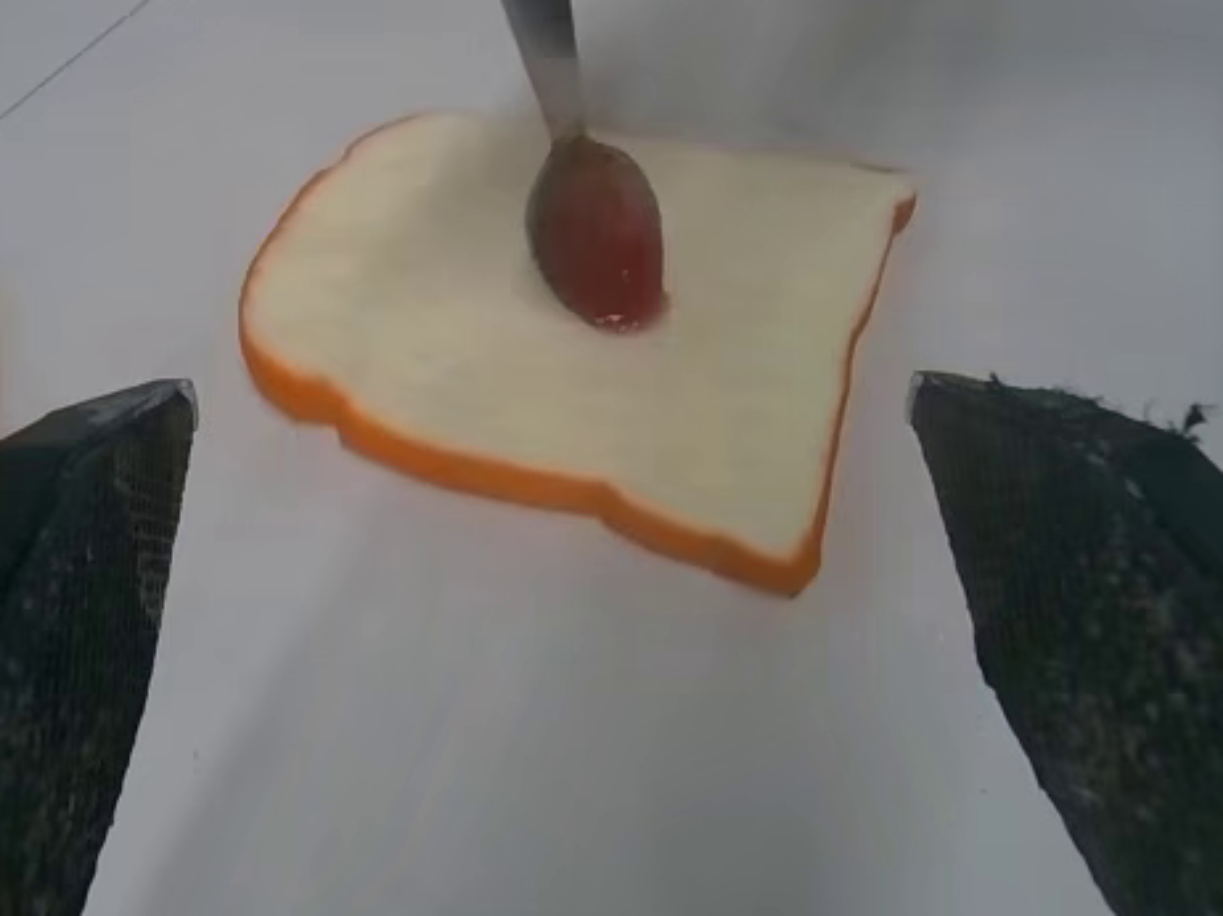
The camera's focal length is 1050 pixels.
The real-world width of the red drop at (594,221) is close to 0.030 meters.
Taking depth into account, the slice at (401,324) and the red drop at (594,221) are 0.051 meters apart.
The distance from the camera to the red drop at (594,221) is 0.225 meters.
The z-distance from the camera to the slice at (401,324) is 0.244 meters.
